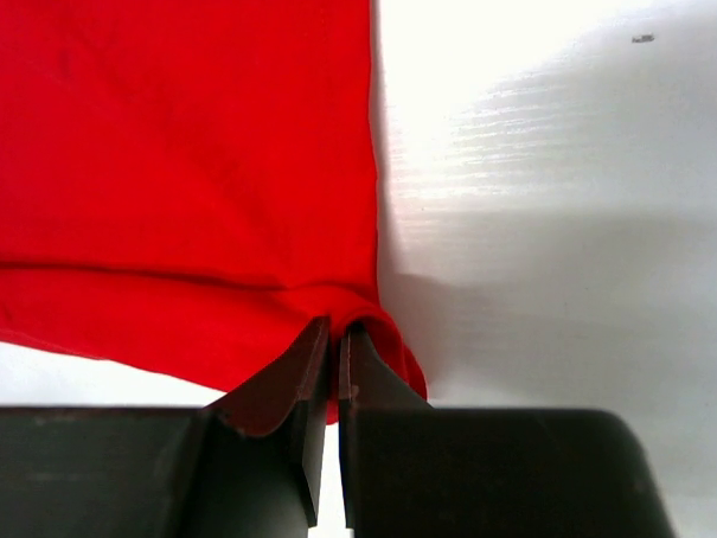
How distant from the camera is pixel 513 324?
0.152m

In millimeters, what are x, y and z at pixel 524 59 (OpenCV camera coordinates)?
(41, -51, 115)

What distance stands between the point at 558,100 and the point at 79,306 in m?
0.236

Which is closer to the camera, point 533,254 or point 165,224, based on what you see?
point 533,254

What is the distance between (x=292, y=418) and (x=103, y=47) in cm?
16.1

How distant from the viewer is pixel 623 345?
14.0cm

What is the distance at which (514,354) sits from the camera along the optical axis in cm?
15.8

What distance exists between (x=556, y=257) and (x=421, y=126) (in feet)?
0.180

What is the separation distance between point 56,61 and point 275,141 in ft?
0.327

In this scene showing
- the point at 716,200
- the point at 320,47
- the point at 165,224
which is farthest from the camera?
the point at 165,224

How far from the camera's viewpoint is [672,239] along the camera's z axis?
4.76 inches

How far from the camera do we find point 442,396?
0.592ft

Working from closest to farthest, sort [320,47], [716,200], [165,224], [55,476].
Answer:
[55,476] → [716,200] → [320,47] → [165,224]

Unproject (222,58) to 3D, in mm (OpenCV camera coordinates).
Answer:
(-44, -68, 150)

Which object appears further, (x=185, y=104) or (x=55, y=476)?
(x=185, y=104)

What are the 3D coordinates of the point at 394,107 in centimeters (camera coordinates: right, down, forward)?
(1.0, -4.6, 13.3)

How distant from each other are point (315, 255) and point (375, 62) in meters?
0.068

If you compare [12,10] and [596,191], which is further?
[12,10]

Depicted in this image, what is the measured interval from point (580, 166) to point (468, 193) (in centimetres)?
3.0

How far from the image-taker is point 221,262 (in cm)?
19.0

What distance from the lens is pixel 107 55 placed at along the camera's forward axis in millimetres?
168

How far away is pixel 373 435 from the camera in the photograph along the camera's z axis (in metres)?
0.035

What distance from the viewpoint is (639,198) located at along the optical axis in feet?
0.392
